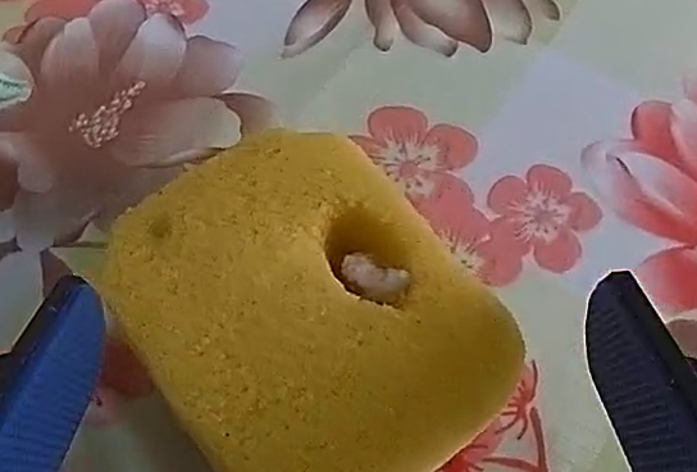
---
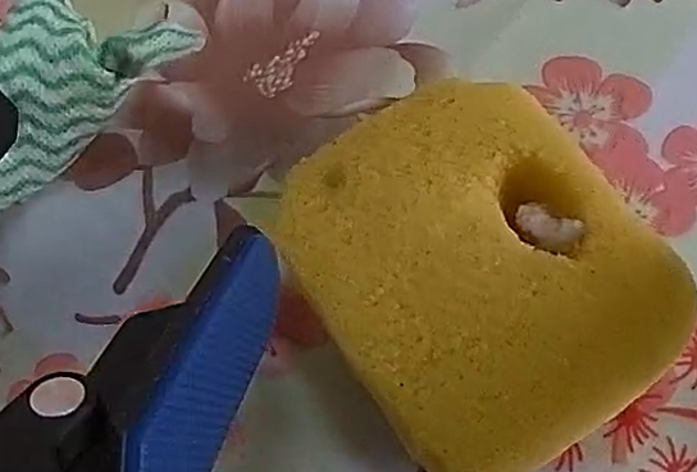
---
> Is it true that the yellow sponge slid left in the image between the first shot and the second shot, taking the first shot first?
No
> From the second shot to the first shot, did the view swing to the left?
No
